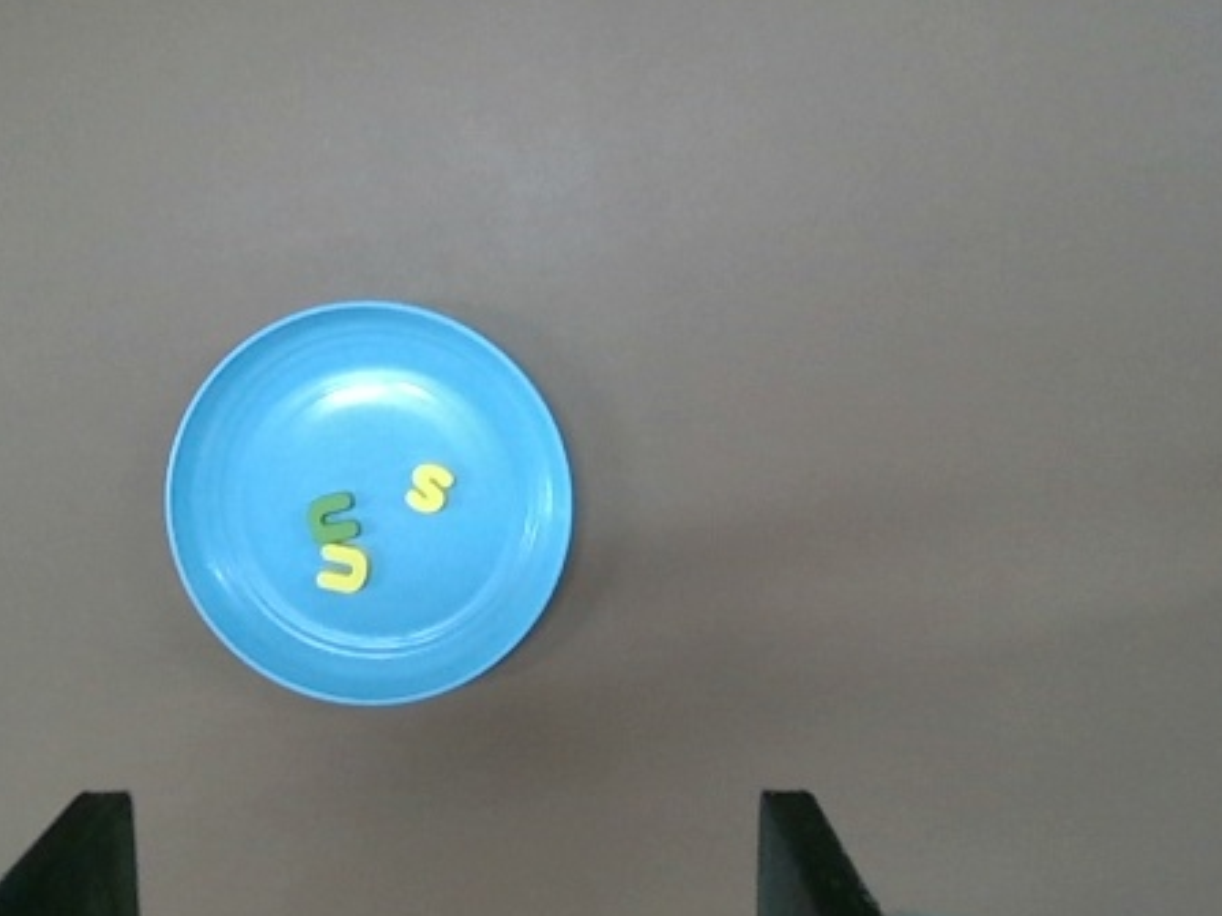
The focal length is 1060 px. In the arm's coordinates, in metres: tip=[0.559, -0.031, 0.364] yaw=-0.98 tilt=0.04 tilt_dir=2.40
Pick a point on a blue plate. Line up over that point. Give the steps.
Blue plate: at (354, 395)
Where the gripper would land: (523, 469)
Offset right in the picture ≈ -0.084 m
Offset up in the picture ≈ 0.038 m
Picture right, in the arm's axes = (cos(yaw), sin(yaw)) = (cos(-0.98), sin(-0.98)) = (0.557, -0.830)
Picture up, in the arm's axes = (-sin(yaw), cos(yaw)) = (0.830, 0.557)
Move = offset right × picture right + offset up × picture up = -0.084 × (0.557, -0.830) + 0.038 × (0.830, 0.557) = (-0.015, 0.091) m
Goal = tip + move = (0.559, -0.031) + (-0.015, 0.091) = (0.544, 0.060) m
Length of the move = √((-0.015)² + 0.091²) = 0.092 m
Already lined up (within 0.02 m)? 0.092 ≥ 0.02, so no
